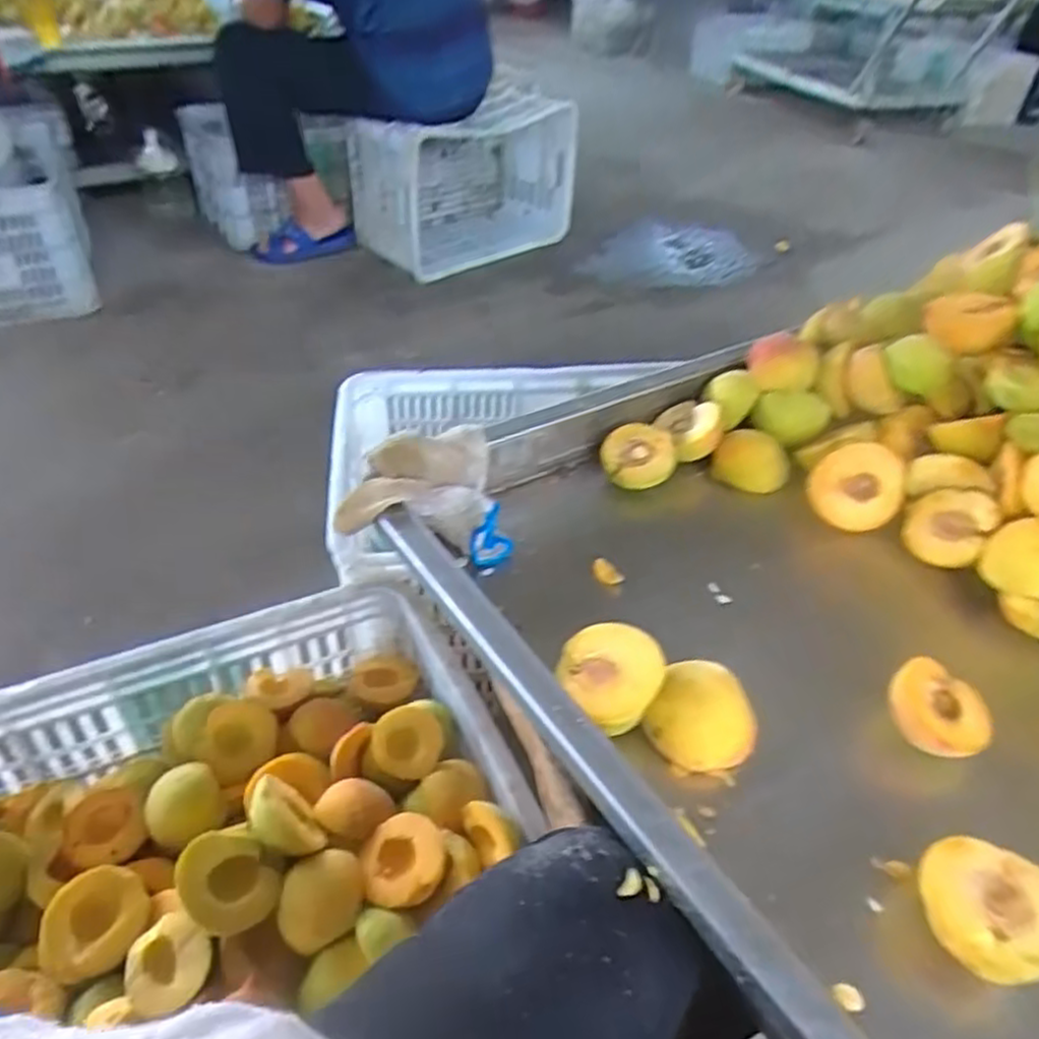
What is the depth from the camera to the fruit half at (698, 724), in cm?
43.7
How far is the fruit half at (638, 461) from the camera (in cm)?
62.7
